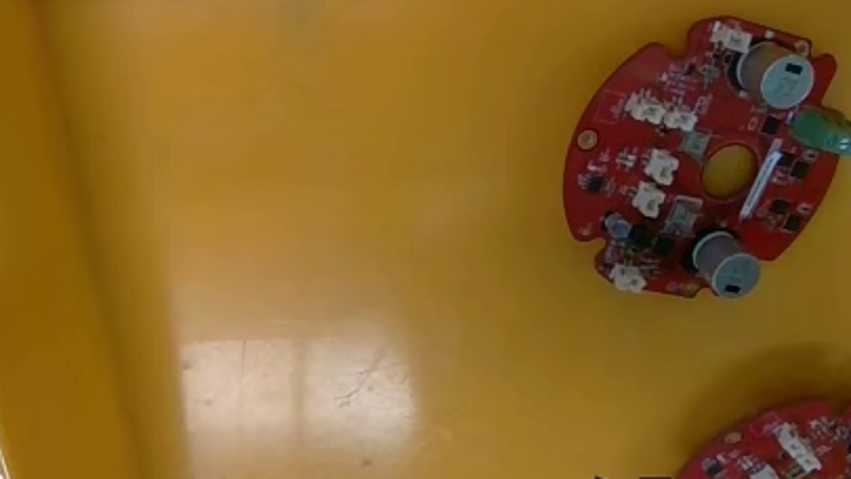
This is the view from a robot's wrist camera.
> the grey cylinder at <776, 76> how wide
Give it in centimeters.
2.1 cm
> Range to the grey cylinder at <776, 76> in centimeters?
22.8 cm
